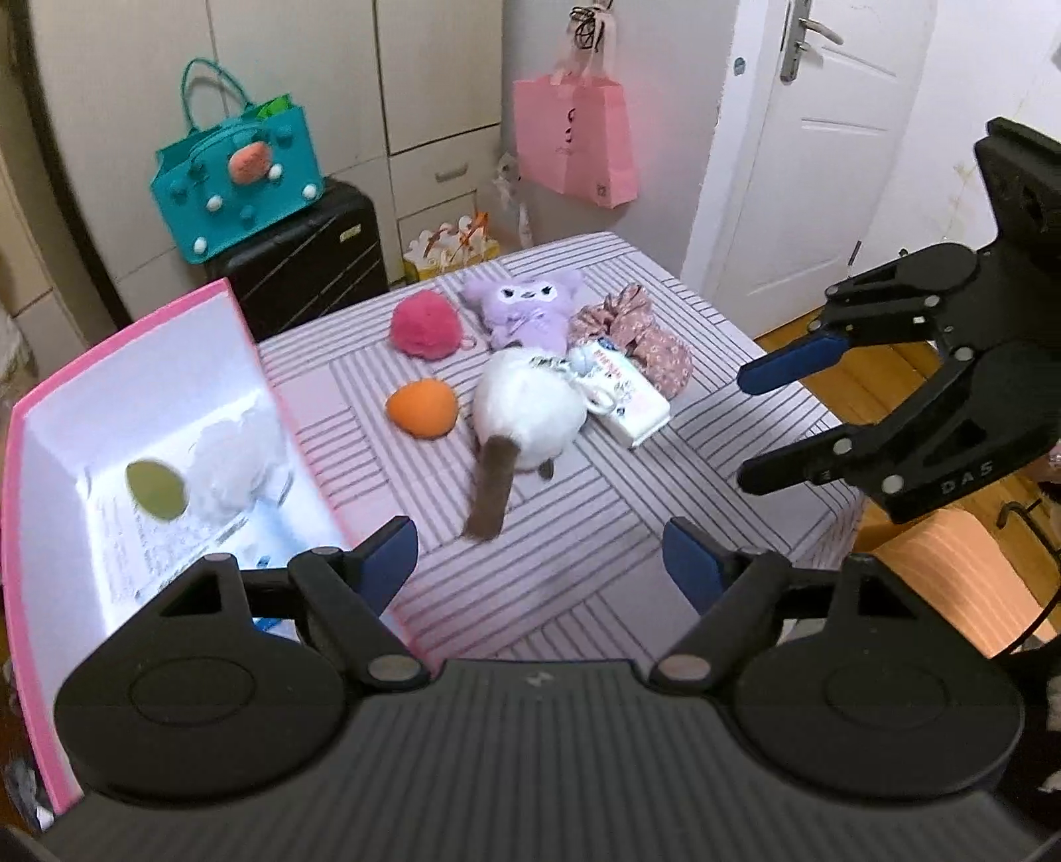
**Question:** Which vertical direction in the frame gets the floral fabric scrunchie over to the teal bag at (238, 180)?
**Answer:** up

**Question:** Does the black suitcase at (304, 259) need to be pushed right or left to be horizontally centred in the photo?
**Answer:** right

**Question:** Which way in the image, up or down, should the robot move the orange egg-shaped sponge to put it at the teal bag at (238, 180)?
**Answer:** up

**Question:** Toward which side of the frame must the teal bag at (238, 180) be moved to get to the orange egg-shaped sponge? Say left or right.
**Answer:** right

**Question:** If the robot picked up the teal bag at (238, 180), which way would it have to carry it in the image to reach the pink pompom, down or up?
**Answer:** down

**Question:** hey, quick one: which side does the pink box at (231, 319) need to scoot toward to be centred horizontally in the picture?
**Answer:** right

